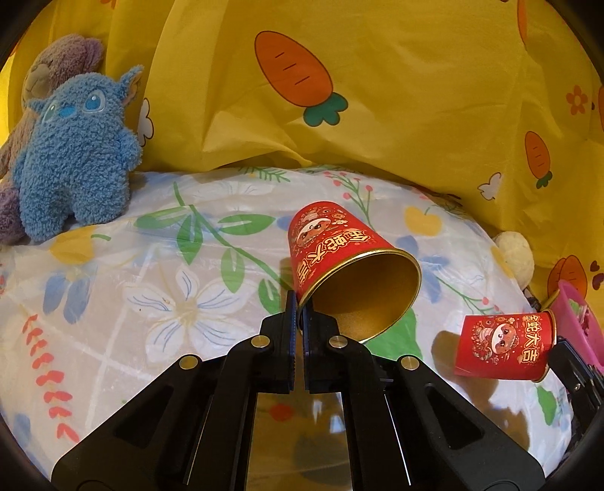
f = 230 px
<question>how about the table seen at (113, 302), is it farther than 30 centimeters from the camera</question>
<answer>no</answer>
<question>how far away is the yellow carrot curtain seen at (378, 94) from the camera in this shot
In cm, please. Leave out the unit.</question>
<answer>25.2</answer>
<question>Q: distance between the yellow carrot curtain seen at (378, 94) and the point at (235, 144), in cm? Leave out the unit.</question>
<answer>19.9</answer>
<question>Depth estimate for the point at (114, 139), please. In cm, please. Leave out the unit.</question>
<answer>17.9</answer>
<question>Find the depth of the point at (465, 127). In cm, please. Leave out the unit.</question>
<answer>22.2</answer>
